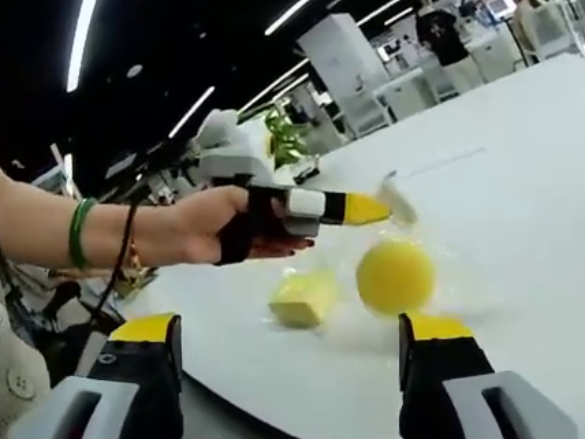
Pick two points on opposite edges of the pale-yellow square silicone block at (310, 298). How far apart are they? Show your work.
Physical span ≈ 9.7 cm
Endpoints: (269, 304), (336, 295)
Span in the image = √((336 − 269)² + (304 − 295)²) = 68 px
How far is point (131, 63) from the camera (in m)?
3.029
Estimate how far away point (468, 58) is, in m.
2.216
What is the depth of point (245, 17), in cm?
357.3
